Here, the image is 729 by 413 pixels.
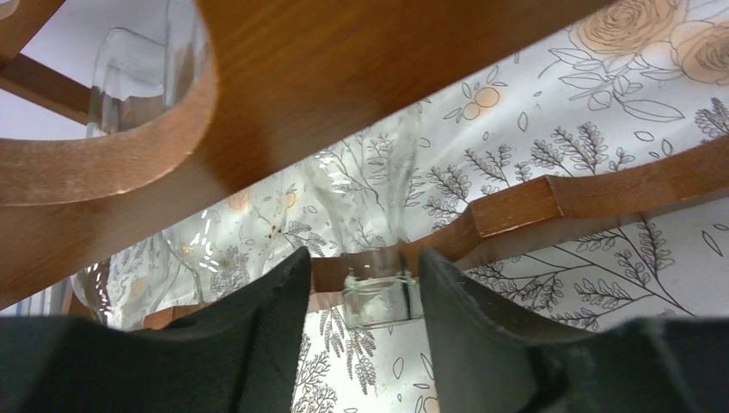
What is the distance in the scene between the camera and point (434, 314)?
4.90 inches

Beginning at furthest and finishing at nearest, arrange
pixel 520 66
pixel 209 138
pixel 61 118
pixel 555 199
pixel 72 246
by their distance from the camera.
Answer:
pixel 61 118
pixel 520 66
pixel 555 199
pixel 72 246
pixel 209 138

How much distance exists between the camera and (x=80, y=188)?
7.1 centimetres

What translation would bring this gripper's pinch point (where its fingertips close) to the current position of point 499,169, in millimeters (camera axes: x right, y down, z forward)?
(62, -37, 22)

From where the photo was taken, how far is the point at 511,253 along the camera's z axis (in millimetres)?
147

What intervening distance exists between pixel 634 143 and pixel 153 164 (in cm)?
16.5

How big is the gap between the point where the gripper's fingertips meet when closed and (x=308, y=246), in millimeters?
76

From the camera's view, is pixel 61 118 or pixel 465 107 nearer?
pixel 465 107

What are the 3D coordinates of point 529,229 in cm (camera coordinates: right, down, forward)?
(5.2, 0.6, 11.8)

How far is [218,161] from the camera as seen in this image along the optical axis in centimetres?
6.6

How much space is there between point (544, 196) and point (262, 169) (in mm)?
89

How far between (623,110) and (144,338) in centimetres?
17.9

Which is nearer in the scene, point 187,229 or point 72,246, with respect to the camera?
point 72,246

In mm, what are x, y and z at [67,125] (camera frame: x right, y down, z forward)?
(-312, -89, 382)

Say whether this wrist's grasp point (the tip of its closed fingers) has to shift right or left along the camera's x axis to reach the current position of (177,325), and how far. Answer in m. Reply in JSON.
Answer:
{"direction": "left", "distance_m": 0.038}

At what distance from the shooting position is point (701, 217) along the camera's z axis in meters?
0.128

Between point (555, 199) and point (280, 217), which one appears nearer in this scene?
point (555, 199)

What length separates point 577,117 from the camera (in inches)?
6.30

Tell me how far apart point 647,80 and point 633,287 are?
85 mm

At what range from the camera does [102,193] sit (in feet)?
0.232

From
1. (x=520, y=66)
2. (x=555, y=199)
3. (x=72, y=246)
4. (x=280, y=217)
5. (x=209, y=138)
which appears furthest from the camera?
(x=280, y=217)

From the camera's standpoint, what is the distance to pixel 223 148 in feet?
0.206

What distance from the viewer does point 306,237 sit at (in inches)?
8.67

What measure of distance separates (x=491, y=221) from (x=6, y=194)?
121 mm

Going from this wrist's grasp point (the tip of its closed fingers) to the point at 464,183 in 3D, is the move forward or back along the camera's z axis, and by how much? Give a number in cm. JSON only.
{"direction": "forward", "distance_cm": 2.9}

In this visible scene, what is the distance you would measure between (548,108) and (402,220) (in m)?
0.085

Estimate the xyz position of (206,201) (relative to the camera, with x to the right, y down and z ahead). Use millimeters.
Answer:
(-34, -2, 79)
